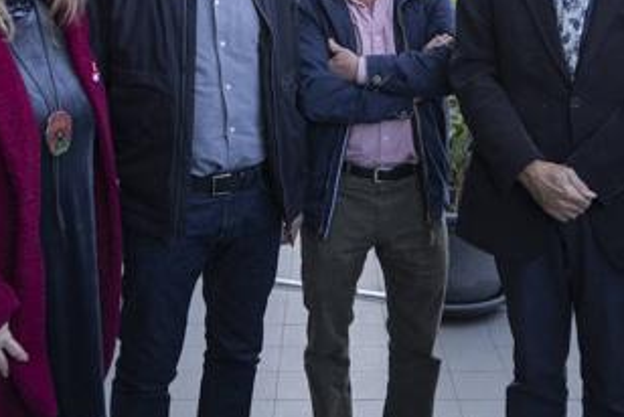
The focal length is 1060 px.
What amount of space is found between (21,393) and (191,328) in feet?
8.80

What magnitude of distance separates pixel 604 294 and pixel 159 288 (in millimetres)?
1147

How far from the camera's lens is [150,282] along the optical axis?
278cm

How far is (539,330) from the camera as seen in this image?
2.79 meters

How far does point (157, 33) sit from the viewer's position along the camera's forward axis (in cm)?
263

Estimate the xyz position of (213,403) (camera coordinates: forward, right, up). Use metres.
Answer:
(3.08, -0.28, -0.55)

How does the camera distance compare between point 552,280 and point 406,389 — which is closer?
point 552,280

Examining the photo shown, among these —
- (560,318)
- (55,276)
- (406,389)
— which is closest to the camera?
(55,276)

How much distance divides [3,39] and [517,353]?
1549 millimetres

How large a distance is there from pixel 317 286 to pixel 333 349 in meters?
0.22

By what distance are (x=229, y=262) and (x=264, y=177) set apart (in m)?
0.26

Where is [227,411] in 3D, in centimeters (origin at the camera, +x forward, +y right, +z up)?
(308, -24, -58)

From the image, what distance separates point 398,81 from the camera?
294cm

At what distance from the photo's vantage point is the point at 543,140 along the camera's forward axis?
2.64 metres

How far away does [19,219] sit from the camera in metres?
2.22

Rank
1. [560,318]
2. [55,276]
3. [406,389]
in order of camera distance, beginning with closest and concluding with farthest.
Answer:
[55,276]
[560,318]
[406,389]

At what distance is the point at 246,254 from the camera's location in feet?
9.63

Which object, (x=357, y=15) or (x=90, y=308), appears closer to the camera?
(x=90, y=308)

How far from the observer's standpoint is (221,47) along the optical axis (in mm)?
2728

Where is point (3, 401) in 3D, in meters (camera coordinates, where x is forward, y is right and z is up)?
(2.30, -0.65, -0.40)

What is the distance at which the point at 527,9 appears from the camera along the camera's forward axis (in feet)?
8.59

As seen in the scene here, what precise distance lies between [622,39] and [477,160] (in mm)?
500
